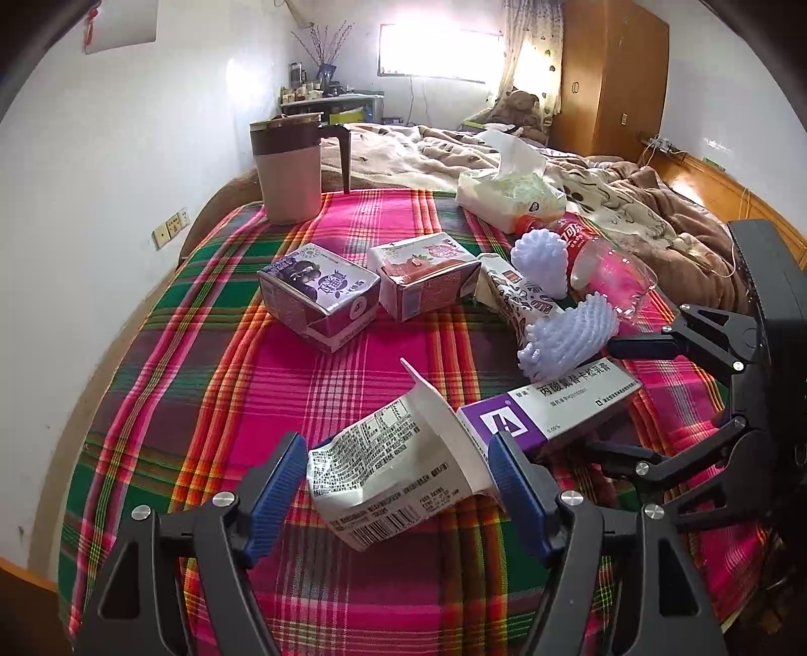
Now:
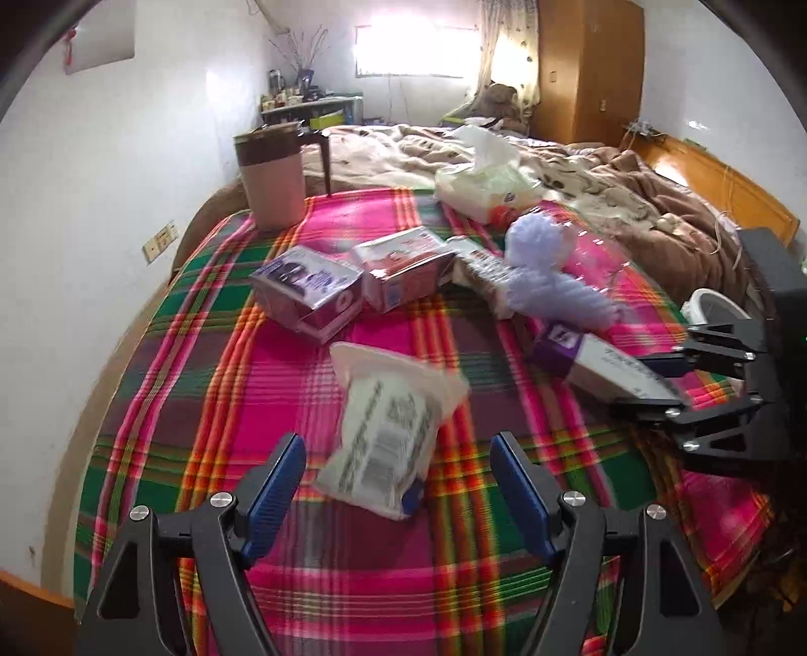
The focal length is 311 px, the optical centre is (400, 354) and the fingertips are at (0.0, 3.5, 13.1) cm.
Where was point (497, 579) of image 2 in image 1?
[505, 617]
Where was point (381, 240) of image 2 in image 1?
[401, 243]
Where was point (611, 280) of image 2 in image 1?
[635, 302]
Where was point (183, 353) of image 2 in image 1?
[181, 350]
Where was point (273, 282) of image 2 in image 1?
[282, 281]
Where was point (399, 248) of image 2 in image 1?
[421, 253]
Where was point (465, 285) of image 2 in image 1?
[488, 298]
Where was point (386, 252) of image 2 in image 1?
[406, 257]
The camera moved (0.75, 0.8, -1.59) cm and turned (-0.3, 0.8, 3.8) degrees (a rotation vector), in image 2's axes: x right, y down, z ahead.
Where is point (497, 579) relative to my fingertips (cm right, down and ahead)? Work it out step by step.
Same point in image 1: (505, 617)
Lens distortion: too large to triangulate
Depth by eye ≈ 11.1 cm
Right of the camera ≈ 4.5 cm
Down from the camera ≈ 10.4 cm
Offset = (right, down, depth) − fingertips = (4.5, 10.4, 11.1) − (0.0, 3.5, 13.1) = (4.5, 6.9, -2.0) cm
Between the fingers? no
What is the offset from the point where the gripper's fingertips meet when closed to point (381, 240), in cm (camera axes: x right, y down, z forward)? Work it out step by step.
Same point in image 1: (401, 243)
Lens distortion: small
With the camera's turn undone = (401, 243) rotated by (0.3, -0.8, -3.8) degrees = (389, 241)
Shift in x = 389 − 381 = 8 px, too small to triangulate
Depth by eye ≈ 24.4 cm
Right of the camera ≈ -1.6 cm
Down from the camera ≈ -9.4 cm
Offset = (right, down, depth) − fingertips = (-1.6, -9.4, 24.4) − (0.0, 3.5, 13.1) = (-1.6, -12.9, 11.3) cm
Between the fingers? no
